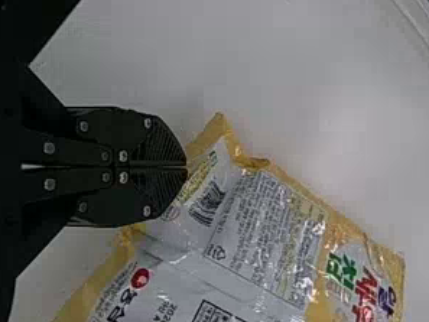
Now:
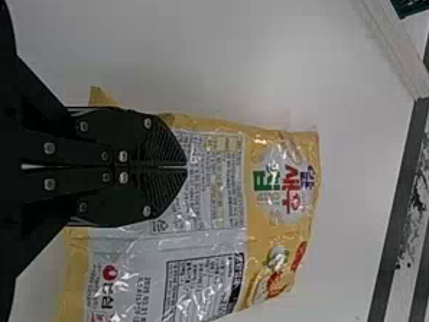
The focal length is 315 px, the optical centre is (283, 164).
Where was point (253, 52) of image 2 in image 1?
[335, 128]
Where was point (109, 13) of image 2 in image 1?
[200, 100]
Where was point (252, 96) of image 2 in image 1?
[333, 173]
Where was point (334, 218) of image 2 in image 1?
[425, 310]
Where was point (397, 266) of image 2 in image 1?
out of view
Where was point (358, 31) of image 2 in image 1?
out of view
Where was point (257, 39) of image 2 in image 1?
[339, 114]
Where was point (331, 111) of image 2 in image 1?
[417, 185]
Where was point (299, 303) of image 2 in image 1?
out of view
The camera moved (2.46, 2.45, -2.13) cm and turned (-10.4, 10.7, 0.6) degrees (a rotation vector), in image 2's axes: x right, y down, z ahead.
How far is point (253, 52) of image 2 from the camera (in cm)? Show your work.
In image 1: (335, 128)
Lens distortion: small
Without the rotation = (335, 128) rotated by (10.4, -10.7, -0.6) degrees = (276, 69)
Shift in x = 276 − 253 = 23 px
Pixels from centre = 276 − 283 = -7 px
Depth = (focal length × move right − pixels from centre × move ahead) ÷ shift = (315 × 2.46 − (-7) × (-2.13)) ÷ 23 = (774.9 − 14.91) ÷ 23 = 759.99 ÷ 23 = 33.0 cm
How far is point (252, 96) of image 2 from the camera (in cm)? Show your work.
In image 1: (333, 173)
Lens distortion: small
Without the rotation = (333, 173) rotated by (10.4, -10.7, -0.6) degrees = (274, 115)
Shift in x = 274 − 252 = 22 px
Pixels from centre = 274 − 283 = -9 px
Depth = (focal length × move right − pixels from centre × move ahead) ÷ shift = (315 × 2.46 − (-9) × (-2.13)) ÷ 22 = (774.9 − 19.17) ÷ 22 = 755.73 ÷ 22 = 34.4 cm
